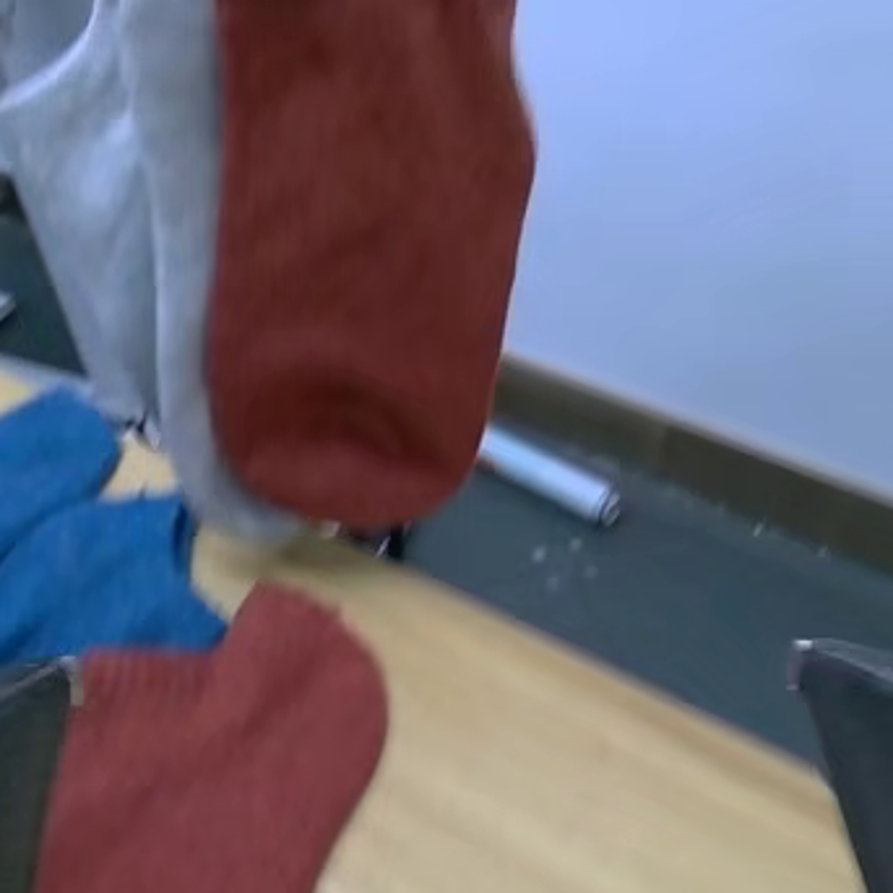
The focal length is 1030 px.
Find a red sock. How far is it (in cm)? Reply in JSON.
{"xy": [376, 134], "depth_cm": 24.7}
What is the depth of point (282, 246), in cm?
26.7
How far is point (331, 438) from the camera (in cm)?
30.2
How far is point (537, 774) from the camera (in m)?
0.286
